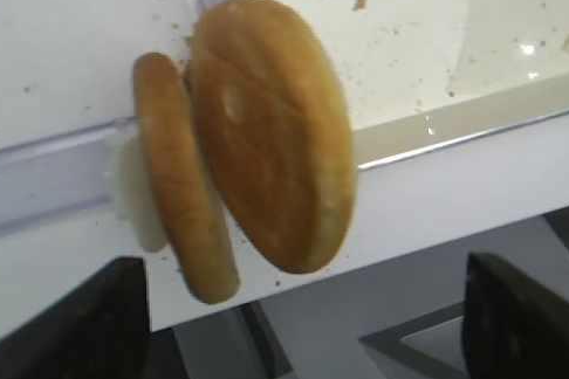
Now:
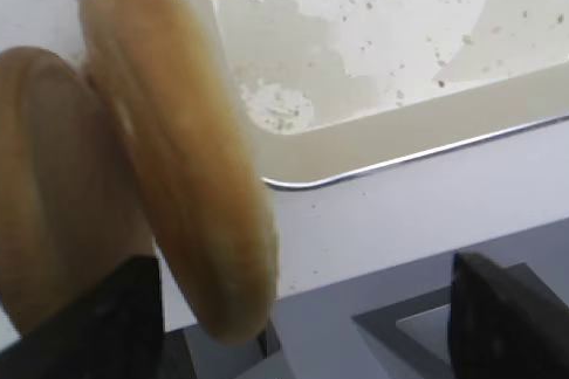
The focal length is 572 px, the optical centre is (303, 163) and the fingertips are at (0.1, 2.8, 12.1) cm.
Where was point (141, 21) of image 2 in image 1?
[269, 21]
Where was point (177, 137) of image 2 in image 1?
[298, 94]
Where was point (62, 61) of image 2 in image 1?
[175, 66]
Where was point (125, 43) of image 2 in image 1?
[256, 37]
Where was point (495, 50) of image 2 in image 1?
[494, 68]
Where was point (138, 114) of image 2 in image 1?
[253, 91]
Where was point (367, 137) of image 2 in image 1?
[396, 134]
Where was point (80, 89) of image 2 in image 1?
[184, 90]
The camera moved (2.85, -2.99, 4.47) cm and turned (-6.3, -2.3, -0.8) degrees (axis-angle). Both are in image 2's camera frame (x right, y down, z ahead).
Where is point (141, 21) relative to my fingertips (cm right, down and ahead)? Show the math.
Match in image 1: (269, 21)
Lens distortion: small
Corrected for the turn = (269, 21) rotated by (6.3, 2.3, 0.8) degrees = (294, -48)
Disparity in x = 294 - 141 = 153 px
Pixels from centre = 294 - 303 = -9 px
Depth = (focal length * move right - pixels from centre * move ahead) / disparity = (572 * 2.85 - (-9) * 4.47) / 153 = (1630.2 - (-40.23)) / 153 = 1670.43 / 153 = 10.9 cm
Right of the camera = (x - centre x) * depth / focal length = (141 - 303) * 10.9 / 572 = -3.1 cm
Down from the camera = (y - centre y) * depth / focal length = (21 - 163) * 10.9 / 572 = -2.7 cm
Offset = (right, down, depth) - fingertips = (-3.1, -2.7, 10.9) - (0.1, 2.8, 12.1) = (-3.2, -5.5, -1.2) cm
Between the fingers? no
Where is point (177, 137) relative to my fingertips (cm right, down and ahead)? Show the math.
Match in image 1: (298, 94)
Lens distortion: small
Corrected for the turn = (298, 94) rotated by (6.3, 2.3, 0.8) degrees = (323, 29)
Disparity in x = 323 - 177 = 146 px
Pixels from centre = 323 - 303 = 20 px
Depth = (focal length * move right - pixels from centre * move ahead) / disparity = (572 * 2.85 - 20 * 4.47) / 146 = (1630.2 - 89.4) / 146 = 1540.8 / 146 = 10.6 cm
Right of the camera = (x - centre x) * depth / focal length = (177 - 303) * 10.6 / 572 = -2.3 cm
Down from the camera = (y - centre y) * depth / focal length = (137 - 163) * 10.6 / 572 = -0.5 cm
Offset = (right, down, depth) - fingertips = (-2.3, -0.5, 10.6) - (0.1, 2.8, 12.1) = (-2.4, -3.3, -1.5) cm
Between the fingers? no
